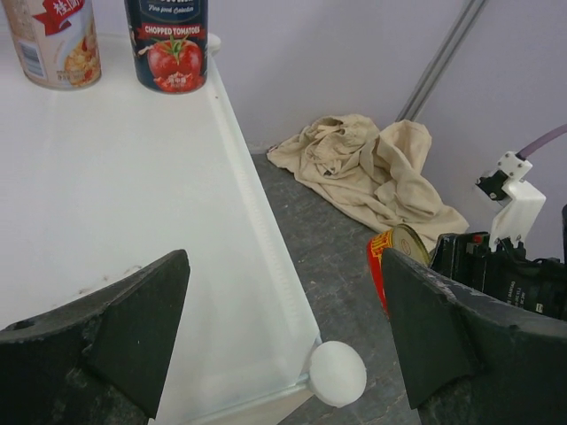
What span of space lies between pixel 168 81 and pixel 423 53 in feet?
2.140

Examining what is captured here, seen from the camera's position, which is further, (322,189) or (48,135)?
(322,189)

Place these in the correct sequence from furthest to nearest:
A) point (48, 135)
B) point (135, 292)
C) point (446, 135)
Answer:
point (446, 135), point (48, 135), point (135, 292)

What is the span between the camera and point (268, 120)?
0.746m

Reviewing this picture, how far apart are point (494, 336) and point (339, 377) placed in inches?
5.76

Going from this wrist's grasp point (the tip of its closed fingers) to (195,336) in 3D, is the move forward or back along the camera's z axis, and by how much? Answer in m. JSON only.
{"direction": "forward", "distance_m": 0.052}

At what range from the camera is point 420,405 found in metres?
0.105

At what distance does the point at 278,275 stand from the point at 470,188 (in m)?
0.710

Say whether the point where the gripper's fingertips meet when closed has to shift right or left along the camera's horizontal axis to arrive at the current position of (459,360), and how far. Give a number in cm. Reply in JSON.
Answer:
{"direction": "right", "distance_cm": 4.3}

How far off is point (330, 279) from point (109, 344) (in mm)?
562

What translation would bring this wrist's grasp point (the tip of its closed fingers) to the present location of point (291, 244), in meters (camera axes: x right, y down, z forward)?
(0.008, 0.043, 0.503)

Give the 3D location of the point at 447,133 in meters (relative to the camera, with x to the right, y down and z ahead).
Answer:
(0.383, -0.190, 0.829)

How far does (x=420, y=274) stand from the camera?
109 millimetres

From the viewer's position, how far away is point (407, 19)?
68.9 centimetres

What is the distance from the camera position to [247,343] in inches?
8.06

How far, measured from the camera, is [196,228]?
9.83 inches

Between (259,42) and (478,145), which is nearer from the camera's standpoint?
(259,42)

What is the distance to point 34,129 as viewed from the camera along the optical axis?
0.274 m

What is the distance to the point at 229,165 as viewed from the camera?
298 millimetres

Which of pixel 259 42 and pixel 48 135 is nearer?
pixel 48 135

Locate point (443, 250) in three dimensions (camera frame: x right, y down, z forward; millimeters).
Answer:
(139, 35, 311)

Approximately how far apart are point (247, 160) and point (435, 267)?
7.80 inches

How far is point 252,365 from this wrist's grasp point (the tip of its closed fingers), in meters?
0.086

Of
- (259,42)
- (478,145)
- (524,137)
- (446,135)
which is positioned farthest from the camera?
(446,135)

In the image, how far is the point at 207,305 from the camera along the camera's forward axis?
0.215 metres

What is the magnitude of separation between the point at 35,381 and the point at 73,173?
0.236m

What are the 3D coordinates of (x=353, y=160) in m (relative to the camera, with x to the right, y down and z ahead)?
(0.144, -0.115, 0.778)
